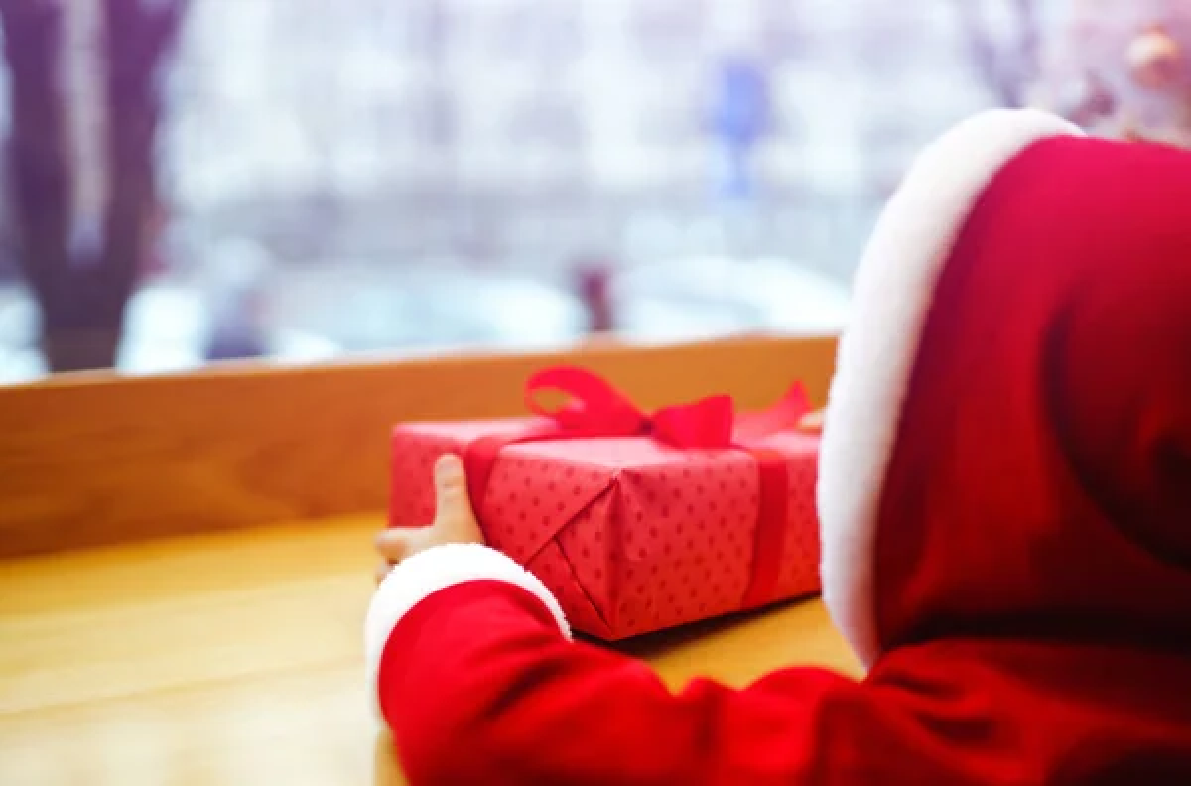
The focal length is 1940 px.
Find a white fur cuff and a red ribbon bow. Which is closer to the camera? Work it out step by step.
White fur cuff: at (437, 580), depth ≈ 91.9 cm
Red ribbon bow: at (663, 427), depth ≈ 109.4 cm
Compare the depths: 91.9 < 109.4
Answer: white fur cuff
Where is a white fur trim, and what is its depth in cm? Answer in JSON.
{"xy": [898, 344], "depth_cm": 83.8}
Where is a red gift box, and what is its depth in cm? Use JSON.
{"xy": [632, 503], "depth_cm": 100.8}
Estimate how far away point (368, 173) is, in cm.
145.0
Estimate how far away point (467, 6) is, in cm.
147.7
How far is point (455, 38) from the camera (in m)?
1.478
